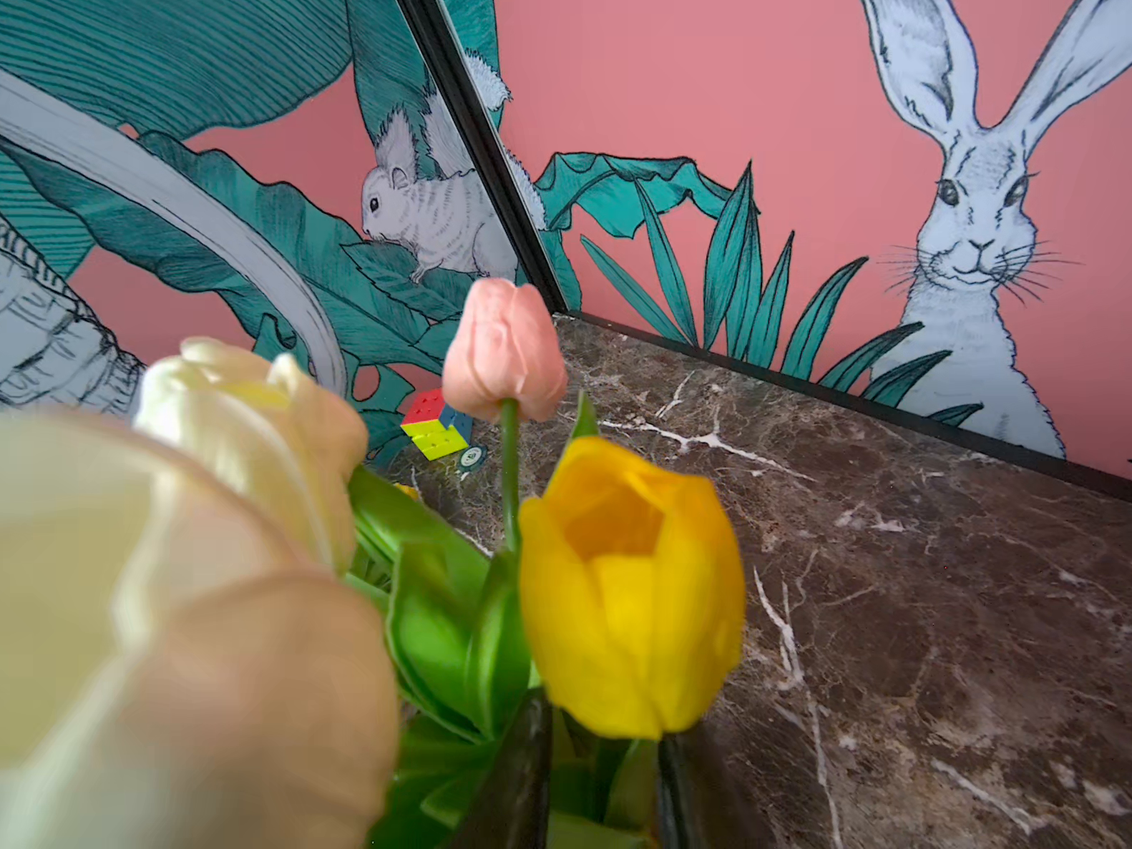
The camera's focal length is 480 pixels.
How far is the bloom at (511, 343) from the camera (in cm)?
13.2
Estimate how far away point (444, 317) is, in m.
0.672
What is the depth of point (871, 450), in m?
0.395
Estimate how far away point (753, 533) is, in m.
0.383
